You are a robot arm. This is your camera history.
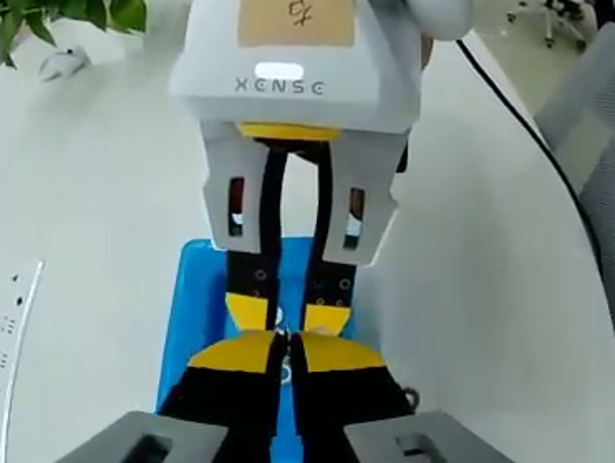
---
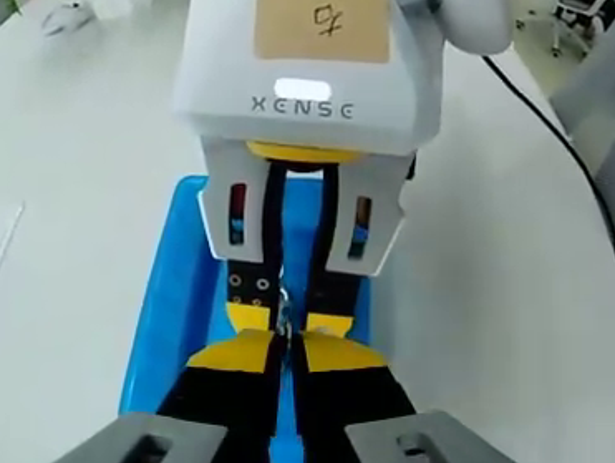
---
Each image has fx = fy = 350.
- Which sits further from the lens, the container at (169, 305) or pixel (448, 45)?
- Pixel (448, 45).
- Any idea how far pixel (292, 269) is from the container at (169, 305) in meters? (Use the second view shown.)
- 0.085 metres.
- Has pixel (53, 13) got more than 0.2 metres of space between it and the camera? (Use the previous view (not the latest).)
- Yes.
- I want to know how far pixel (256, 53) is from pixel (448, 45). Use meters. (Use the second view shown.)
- 0.416 metres.
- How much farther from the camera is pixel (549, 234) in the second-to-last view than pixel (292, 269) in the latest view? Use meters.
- 0.037 metres.
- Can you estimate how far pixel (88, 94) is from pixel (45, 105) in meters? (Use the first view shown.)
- 0.112 metres.
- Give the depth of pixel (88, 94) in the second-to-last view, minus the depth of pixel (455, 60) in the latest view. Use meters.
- 0.102 metres.
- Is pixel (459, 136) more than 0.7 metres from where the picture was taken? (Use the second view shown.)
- No.
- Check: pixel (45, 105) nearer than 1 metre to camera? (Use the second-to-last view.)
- Yes.
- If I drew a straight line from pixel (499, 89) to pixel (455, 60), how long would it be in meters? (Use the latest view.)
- 0.066 metres.
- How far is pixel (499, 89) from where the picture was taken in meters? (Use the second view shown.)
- 0.332 metres.
